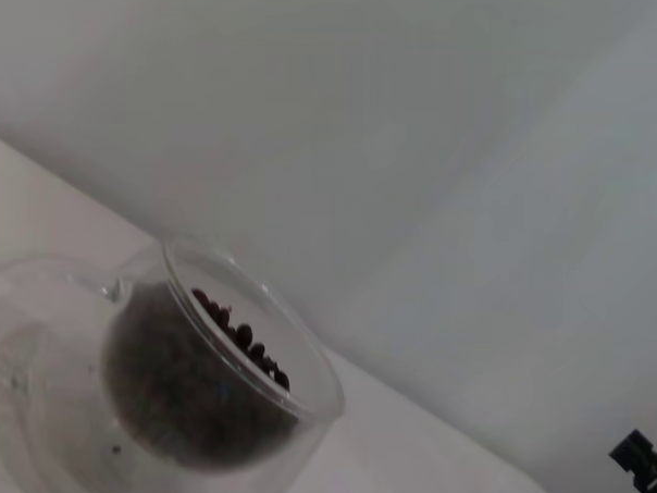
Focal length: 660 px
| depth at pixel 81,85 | 39.6 cm |
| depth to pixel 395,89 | 47.7 cm |
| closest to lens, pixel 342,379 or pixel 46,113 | pixel 46,113 |
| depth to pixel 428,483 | 51.7 cm |
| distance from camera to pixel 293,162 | 48.3 cm |
